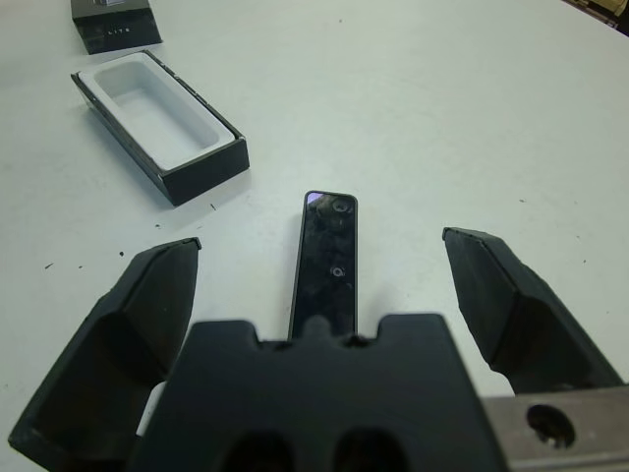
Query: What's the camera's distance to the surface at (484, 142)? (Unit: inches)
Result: ~8.4in
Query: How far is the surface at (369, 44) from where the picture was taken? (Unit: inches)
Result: ~10.3in
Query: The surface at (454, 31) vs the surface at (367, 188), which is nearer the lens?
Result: the surface at (367, 188)
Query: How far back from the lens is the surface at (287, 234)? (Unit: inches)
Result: ~6.2in
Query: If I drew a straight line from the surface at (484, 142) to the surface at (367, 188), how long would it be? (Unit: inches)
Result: ~4.2in
